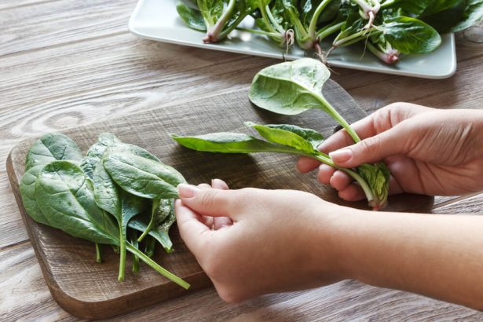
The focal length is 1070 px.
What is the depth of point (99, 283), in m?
0.77
